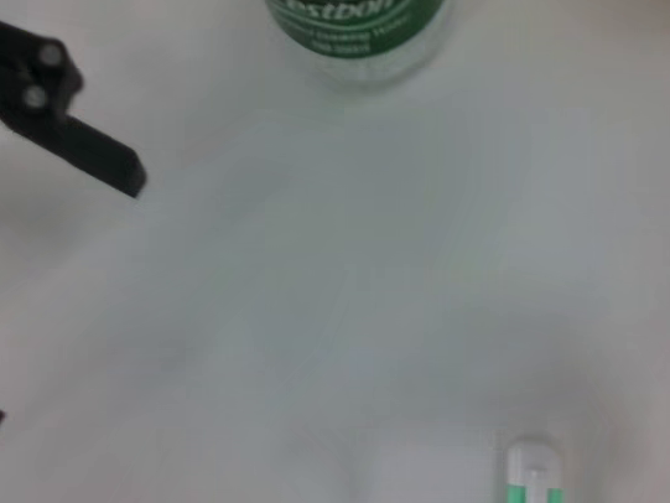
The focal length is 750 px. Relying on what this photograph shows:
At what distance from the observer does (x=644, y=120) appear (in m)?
0.232

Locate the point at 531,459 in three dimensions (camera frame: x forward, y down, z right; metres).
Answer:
(0.220, 0.061, 0.058)

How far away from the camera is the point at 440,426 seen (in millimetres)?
226

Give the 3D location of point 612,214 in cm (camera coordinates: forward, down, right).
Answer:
(22.9, -1.1, 8.5)

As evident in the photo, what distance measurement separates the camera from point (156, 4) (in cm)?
26.8

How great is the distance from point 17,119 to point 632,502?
189mm

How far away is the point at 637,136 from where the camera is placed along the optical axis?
0.231 meters

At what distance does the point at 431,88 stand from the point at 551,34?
0.042 metres

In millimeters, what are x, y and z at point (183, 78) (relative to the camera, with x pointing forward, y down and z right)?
(259, -59, -52)

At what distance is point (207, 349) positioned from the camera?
0.243 metres

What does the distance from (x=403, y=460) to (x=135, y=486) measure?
0.085 meters

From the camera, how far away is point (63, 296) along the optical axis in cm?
25.5

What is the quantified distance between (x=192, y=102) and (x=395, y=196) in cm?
7.7

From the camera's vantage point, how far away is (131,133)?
0.259m

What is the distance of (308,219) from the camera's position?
0.244m

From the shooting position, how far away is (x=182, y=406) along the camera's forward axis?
0.790 feet

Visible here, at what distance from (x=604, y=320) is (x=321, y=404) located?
9.0cm

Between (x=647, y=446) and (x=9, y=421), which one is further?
(x=9, y=421)

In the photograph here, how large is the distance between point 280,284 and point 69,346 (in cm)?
7.3
